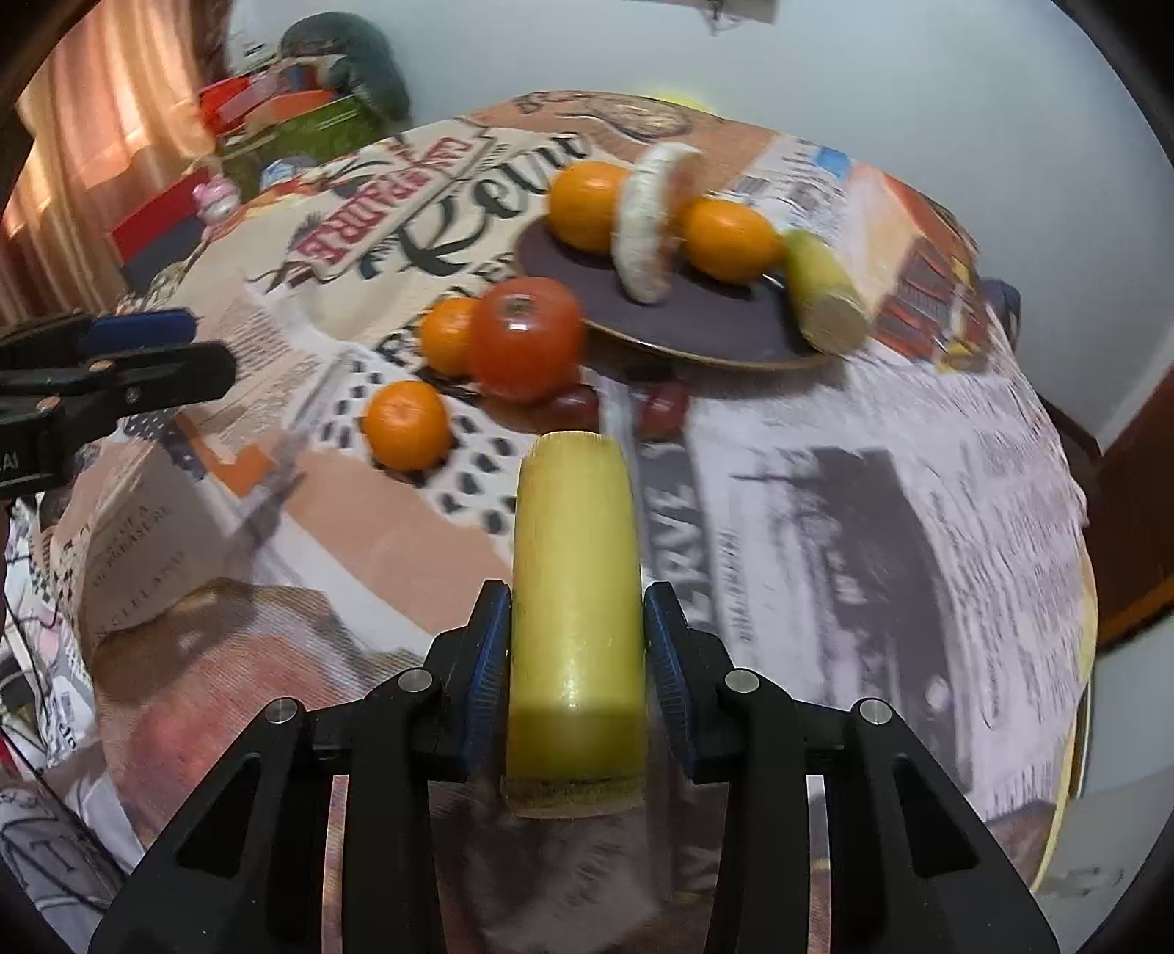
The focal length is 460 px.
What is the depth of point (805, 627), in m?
0.14
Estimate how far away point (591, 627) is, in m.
0.10
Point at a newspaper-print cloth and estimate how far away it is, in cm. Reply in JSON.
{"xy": [870, 521], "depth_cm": 16.3}
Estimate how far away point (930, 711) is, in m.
0.12
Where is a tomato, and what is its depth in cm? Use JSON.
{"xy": [527, 332], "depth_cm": 15.3}
